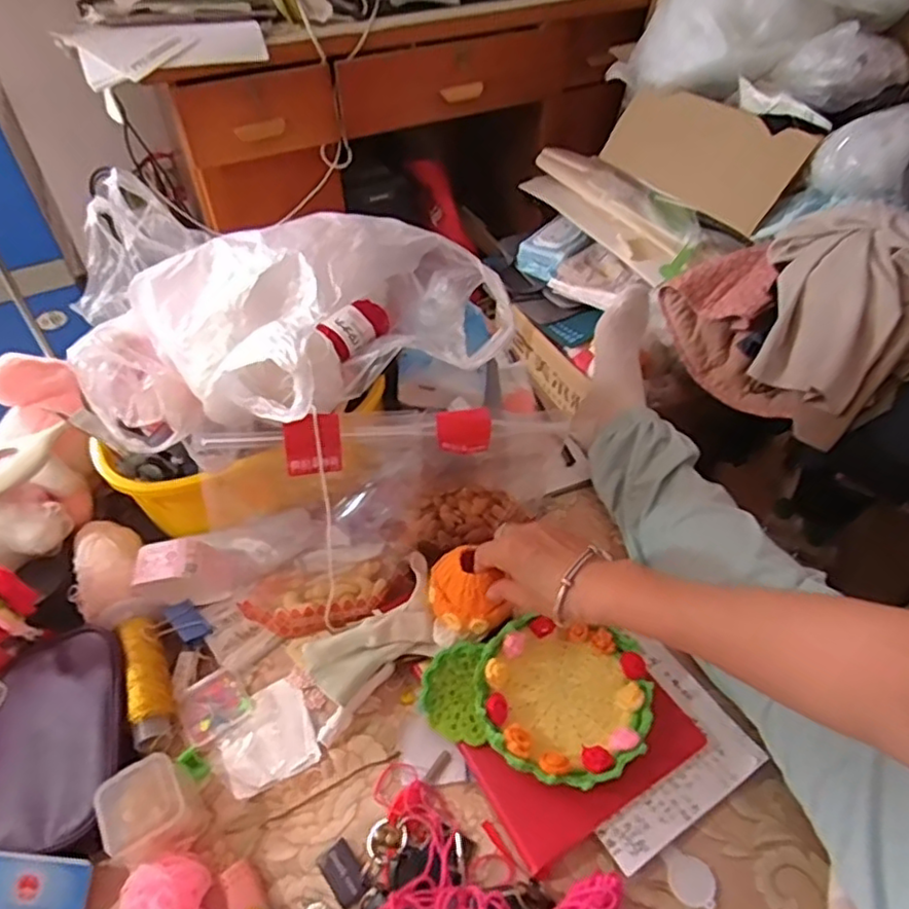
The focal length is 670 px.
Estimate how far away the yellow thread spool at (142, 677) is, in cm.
57.3
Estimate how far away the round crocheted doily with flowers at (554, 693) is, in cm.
54.9
